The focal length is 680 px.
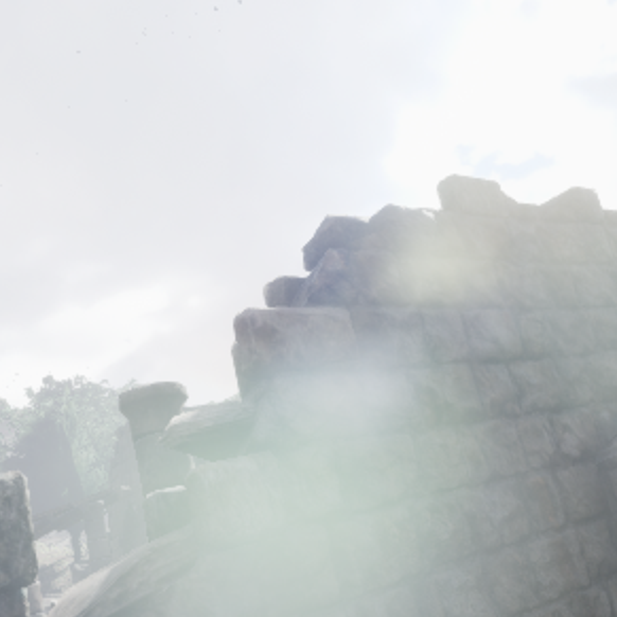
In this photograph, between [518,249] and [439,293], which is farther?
[518,249]

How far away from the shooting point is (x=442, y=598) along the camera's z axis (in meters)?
3.82

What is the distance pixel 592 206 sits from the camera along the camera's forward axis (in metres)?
6.17

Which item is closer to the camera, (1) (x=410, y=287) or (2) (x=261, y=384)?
(2) (x=261, y=384)

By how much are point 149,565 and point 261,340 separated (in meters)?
1.25

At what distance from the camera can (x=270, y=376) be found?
152 inches

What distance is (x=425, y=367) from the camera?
14.5 feet

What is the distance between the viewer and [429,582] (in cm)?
381

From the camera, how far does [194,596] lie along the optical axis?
123 inches

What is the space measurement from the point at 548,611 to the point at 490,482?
0.90 meters

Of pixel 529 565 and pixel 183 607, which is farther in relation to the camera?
pixel 529 565

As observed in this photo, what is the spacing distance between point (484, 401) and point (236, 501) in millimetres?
2042

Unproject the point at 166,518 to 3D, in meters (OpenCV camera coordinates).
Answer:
(-0.73, 1.12, 3.70)

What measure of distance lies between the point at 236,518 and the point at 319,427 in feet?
2.40

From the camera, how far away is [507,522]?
4.30 metres

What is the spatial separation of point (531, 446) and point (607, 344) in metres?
1.55

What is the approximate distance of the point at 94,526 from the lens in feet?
62.5

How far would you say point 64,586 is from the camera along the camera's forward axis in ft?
123

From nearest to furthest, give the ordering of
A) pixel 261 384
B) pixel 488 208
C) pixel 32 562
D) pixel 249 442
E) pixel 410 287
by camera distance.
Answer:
pixel 32 562 < pixel 249 442 < pixel 261 384 < pixel 410 287 < pixel 488 208

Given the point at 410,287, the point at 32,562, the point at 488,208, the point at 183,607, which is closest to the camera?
the point at 32,562

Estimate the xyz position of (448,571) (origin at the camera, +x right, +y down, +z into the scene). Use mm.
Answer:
(841, 1564, 3913)

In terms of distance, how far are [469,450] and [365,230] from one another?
1714mm

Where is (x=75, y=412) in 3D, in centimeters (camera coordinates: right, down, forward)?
(-1112, 516, 3487)
